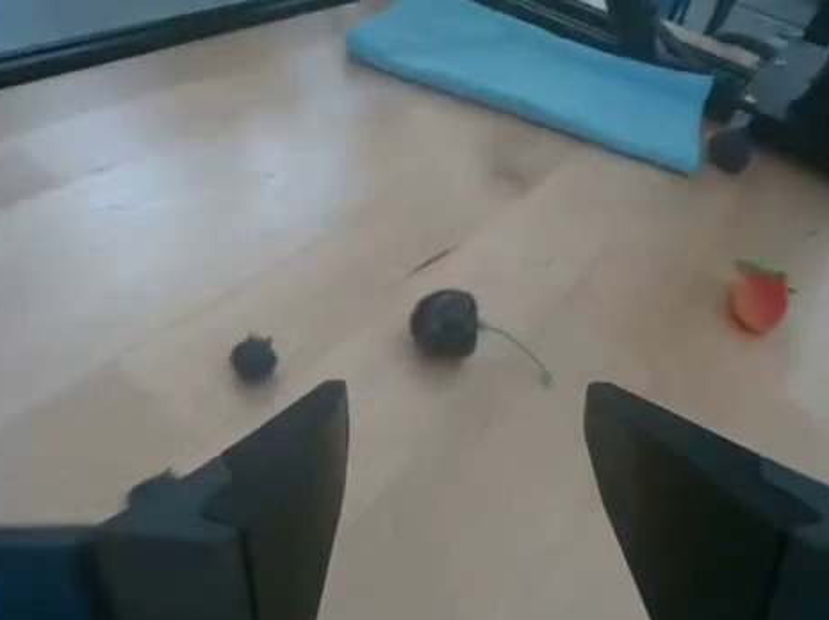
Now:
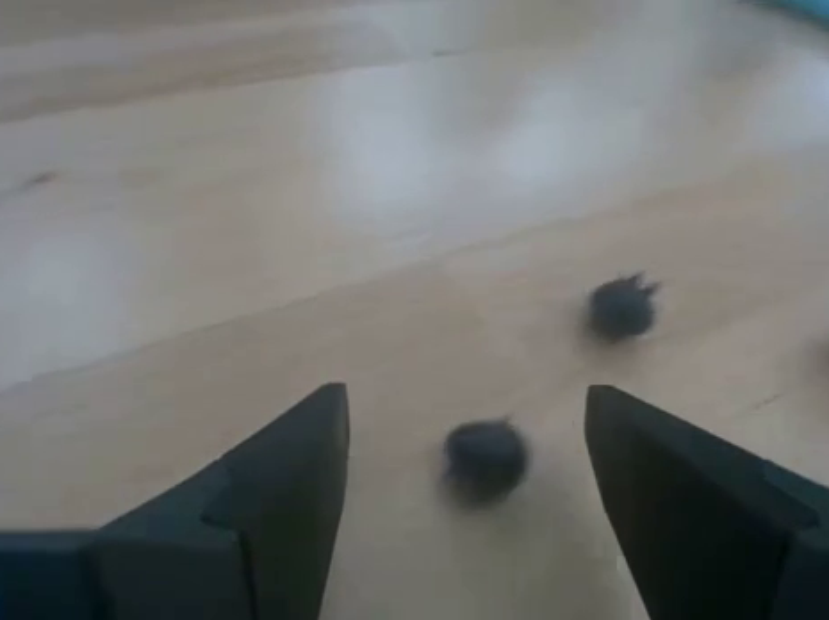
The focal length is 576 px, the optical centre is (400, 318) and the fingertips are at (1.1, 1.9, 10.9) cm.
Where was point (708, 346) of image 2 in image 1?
[321, 366]
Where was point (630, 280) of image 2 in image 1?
[255, 337]
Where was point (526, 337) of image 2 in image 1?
[193, 398]
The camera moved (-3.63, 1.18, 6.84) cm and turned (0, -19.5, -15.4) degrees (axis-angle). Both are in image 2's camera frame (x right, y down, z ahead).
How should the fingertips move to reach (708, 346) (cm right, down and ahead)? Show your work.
Match in image 1: (321, 366)
Lens distortion: small
With the camera's turn undone = (321, 366) rotated by (0, 19.5, 15.4) degrees = (507, 370)
Shift in x = 507 − 708 = -201 px
Pixels from centre = 507 − 400 = 107 px
Depth = (focal length × move right − pixels from centre × move ahead) ÷ shift = (576 × (-3.63) − 107 × 6.84) ÷ (-201) = (-2090.88 − 731.88) ÷ (-201) = -2822.76 ÷ (-201) = 14.0 cm
Right of the camera = (x − centre x) × depth ÷ focal length = (708 − 400) × 14.0 ÷ 576 = 7.5 cm
Down from the camera = (y − centre y) × depth ÷ focal length = (346 − 318) × 14.0 ÷ 576 = 0.7 cm
From the fingertips = (right, down, depth) − fingertips = (7.5, 0.7, 14.0) − (1.1, 1.9, 10.9) = (6.4, -1.2, 3.1) cm
Between the fingers? no
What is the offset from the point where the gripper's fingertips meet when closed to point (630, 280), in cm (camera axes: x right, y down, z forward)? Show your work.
Match in image 1: (255, 337)
Lens distortion: small
With the camera's turn undone = (255, 337) rotated by (0, 19.5, 15.4) degrees = (452, 324)
Shift in x = 452 − 630 = -178 px
Pixels from centre = 452 − 400 = 52 px
Depth = (focal length × move right − pixels from centre × move ahead) ÷ shift = (576 × (-3.63) − 52 × 6.84) ÷ (-178) = (-2090.88 − 355.68) ÷ (-178) = -2446.56 ÷ (-178) = 13.7 cm
Right of the camera = (x − centre x) × depth ÷ focal length = (630 − 400) × 13.7 ÷ 576 = 5.5 cm
Down from the camera = (y − centre y) × depth ÷ focal length = (280 − 318) × 13.7 ÷ 576 = -0.9 cm
From the fingertips = (right, down, depth) − fingertips = (5.5, -0.9, 13.7) − (1.1, 1.9, 10.9) = (4.4, -2.8, 2.8) cm
Between the fingers? no
